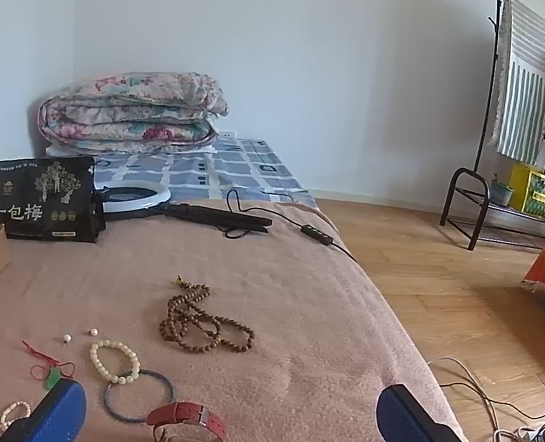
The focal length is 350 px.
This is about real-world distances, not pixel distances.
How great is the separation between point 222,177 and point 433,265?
39.13 inches

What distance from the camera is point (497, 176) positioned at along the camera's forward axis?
1787mm

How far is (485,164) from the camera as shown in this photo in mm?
1841

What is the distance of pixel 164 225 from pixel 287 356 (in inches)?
15.42

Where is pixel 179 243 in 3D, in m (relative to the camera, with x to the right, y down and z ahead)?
(-0.159, 0.037, 0.592)

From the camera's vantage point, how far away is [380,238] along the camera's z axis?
63.57 inches

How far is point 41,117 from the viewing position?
3.639ft

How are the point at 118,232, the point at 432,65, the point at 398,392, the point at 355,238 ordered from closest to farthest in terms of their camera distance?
the point at 398,392
the point at 118,232
the point at 355,238
the point at 432,65

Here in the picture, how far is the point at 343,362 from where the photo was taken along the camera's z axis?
0.375 metres

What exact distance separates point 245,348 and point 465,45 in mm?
2287

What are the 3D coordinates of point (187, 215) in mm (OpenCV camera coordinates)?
(-167, -14, 687)

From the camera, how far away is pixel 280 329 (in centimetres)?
41.4

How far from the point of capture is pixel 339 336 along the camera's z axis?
41.9 cm

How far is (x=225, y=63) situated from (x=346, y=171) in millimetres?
894

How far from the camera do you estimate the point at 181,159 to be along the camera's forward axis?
4.070 ft

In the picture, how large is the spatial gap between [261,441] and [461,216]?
2.241m

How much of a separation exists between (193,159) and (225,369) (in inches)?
40.10

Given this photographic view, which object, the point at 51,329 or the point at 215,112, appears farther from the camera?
the point at 215,112

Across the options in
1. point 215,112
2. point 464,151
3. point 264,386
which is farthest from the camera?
point 464,151

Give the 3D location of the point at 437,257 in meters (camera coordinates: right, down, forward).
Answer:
(0.779, 0.142, 1.524)

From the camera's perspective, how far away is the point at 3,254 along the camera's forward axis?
1.432ft

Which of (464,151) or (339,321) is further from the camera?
(464,151)
